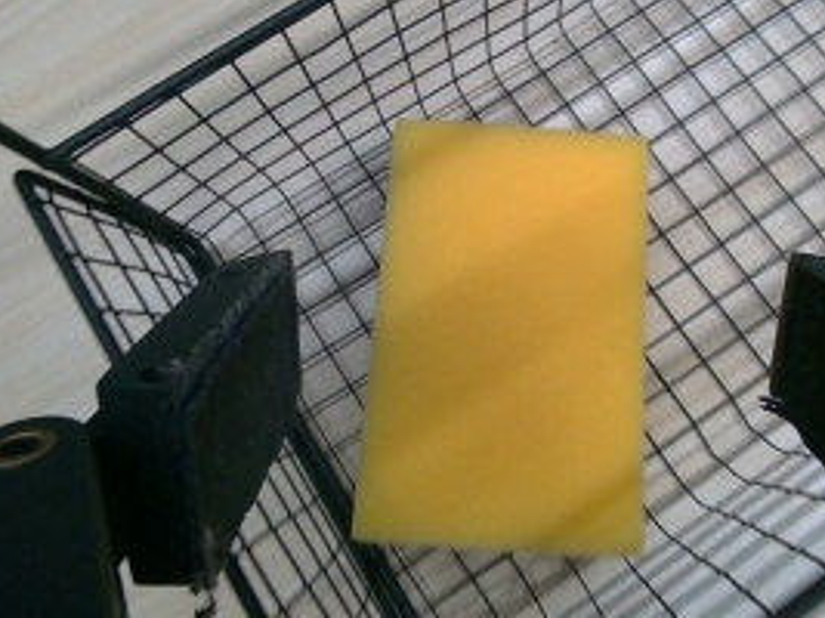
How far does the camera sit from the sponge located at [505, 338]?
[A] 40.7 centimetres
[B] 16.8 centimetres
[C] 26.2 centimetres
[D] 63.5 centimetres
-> B
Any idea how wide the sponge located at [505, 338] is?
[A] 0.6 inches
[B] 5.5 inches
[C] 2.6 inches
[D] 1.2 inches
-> C
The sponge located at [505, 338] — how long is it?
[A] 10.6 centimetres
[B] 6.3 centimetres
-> A
